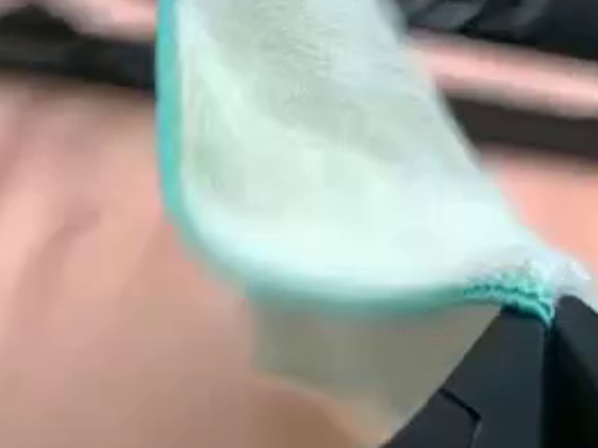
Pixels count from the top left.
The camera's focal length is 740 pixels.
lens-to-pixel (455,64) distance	74.9 cm
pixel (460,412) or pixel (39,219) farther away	Pixel (39,219)
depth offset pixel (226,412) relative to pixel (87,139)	-16.0 cm
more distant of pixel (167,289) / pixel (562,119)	Pixel (562,119)
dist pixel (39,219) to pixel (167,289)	10.3 cm
